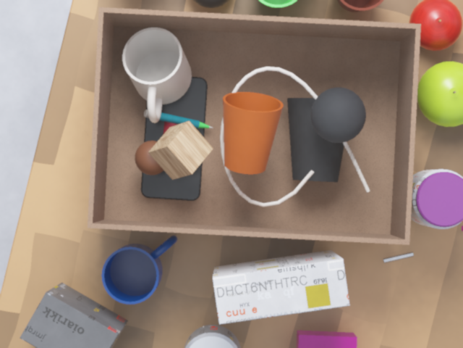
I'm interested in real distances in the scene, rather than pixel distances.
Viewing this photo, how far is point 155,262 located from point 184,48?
0.943ft

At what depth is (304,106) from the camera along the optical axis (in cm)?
189.9

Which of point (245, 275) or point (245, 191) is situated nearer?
point (245, 275)

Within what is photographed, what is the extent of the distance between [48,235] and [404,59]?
506 mm

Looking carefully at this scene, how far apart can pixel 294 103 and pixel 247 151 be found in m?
0.113

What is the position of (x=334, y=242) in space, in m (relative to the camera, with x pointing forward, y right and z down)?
(1.976, 0.133, 0.088)

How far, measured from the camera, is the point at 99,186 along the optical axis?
1.877 m

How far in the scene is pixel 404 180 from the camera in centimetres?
184.0

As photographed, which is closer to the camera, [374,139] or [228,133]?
[228,133]

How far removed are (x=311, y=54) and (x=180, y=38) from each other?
0.170 meters

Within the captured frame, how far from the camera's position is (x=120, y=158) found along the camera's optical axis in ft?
6.476

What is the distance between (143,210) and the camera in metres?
1.974

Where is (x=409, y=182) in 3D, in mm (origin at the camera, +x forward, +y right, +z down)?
(1807, 210, 10)

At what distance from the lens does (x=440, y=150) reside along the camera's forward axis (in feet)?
6.485

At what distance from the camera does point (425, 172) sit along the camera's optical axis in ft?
6.153

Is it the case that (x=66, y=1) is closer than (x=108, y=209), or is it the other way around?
(x=108, y=209)

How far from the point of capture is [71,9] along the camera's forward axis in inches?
77.85
